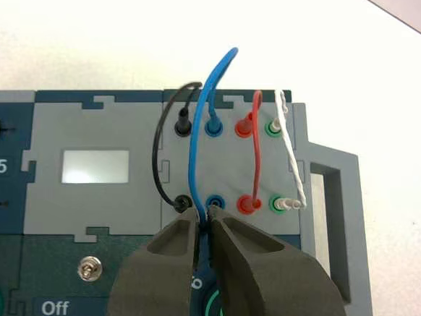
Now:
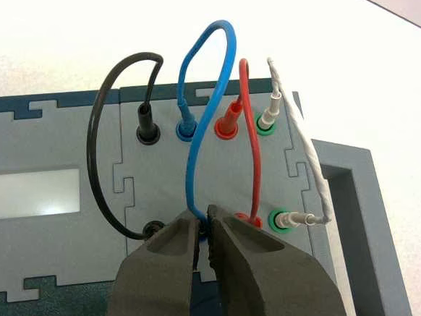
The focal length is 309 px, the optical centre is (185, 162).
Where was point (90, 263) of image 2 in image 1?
[133, 221]
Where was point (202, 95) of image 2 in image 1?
[228, 101]
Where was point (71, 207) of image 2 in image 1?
[122, 178]
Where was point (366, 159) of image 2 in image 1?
[353, 163]
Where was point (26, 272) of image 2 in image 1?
[88, 223]
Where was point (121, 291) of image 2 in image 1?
on the gripper
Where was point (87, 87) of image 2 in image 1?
[131, 78]
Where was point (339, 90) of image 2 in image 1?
[349, 96]
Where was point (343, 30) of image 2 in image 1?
[361, 41]
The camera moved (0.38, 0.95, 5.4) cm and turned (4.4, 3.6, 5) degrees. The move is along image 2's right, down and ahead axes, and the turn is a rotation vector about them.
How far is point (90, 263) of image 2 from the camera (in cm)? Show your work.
Match in image 1: (133, 221)
Lens distortion: small
Corrected for the turn = (133, 221) rotated by (-4.4, -3.6, -5) degrees = (118, 252)
Disparity in x = 118 - 90 = 28 px
Pixels from centre = 118 - 185 = -67 px
Depth = (focal length * move right - pixels from centre * move ahead) / disparity = (309 * 0.38 - (-67) * 5.4) / 28 = (117.42 - (-361.8)) / 28 = 479.22 / 28 = 17.1 cm
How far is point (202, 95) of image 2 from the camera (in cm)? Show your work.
Match in image 1: (228, 101)
Lens distortion: small
Corrected for the turn = (228, 101) rotated by (-4.4, -3.6, -5) degrees = (204, 123)
Disparity in y = 123 - 95 = 28 px
Pixels from centre = 123 - 162 = -39 px
Depth = (focal length * move down - pixels from centre * move ahead) / disparity = (309 * 0.95 - (-39) * 5.4) / 28 = (293.55 - (-210.6)) / 28 = 504.15 / 28 = 18.0 cm
